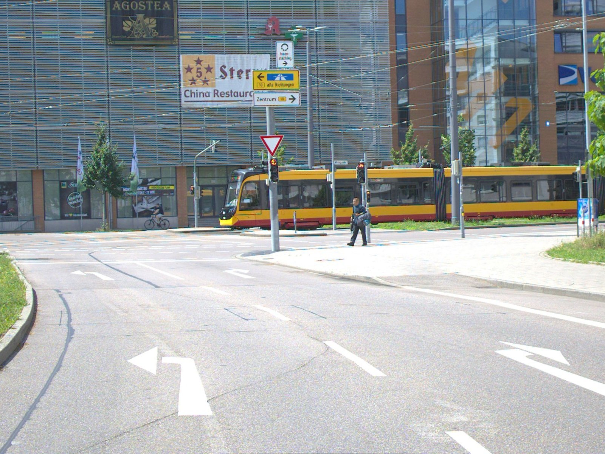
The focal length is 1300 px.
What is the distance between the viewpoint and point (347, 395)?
35.0 ft

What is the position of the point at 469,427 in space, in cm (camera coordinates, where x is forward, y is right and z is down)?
(894, 115, 137)

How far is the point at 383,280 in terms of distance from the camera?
2747 centimetres

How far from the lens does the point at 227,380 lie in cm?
1158

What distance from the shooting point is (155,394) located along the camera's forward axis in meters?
10.8

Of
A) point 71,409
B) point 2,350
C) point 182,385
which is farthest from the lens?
point 2,350

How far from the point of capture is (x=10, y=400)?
34.6 ft

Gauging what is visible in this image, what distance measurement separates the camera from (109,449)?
331 inches

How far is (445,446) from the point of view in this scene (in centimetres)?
828

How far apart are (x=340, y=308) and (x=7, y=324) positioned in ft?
19.9

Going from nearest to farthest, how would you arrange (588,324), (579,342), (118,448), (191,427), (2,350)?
(118,448) < (191,427) < (2,350) < (579,342) < (588,324)

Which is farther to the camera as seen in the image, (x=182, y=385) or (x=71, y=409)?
(x=182, y=385)

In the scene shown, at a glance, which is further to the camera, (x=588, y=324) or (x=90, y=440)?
(x=588, y=324)

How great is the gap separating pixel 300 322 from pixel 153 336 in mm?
2524

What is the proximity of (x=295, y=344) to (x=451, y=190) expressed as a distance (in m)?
60.9

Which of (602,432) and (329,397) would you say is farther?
(329,397)

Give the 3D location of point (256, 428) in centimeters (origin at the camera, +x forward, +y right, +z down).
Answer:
(912, -32, 140)

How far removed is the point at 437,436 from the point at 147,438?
6.41ft

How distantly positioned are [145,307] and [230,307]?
138 centimetres

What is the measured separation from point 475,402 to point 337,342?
4837 millimetres

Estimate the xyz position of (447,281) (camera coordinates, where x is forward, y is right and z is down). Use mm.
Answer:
(26648, 2982, 1118)

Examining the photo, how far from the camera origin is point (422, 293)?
948 inches

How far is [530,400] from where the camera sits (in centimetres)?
1030
